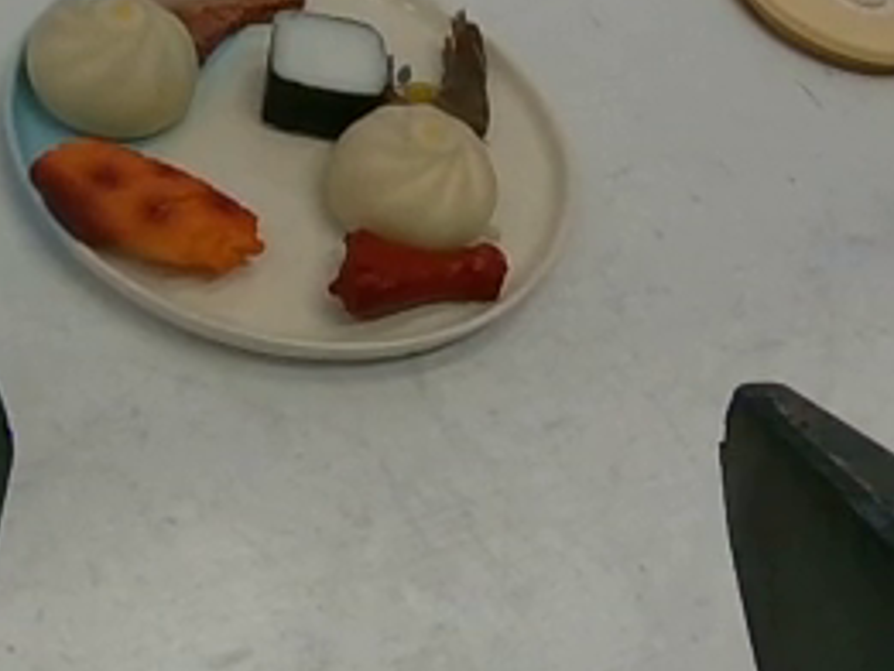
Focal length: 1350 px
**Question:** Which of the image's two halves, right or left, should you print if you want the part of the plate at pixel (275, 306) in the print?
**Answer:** Left

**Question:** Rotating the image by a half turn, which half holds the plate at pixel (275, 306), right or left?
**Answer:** Right

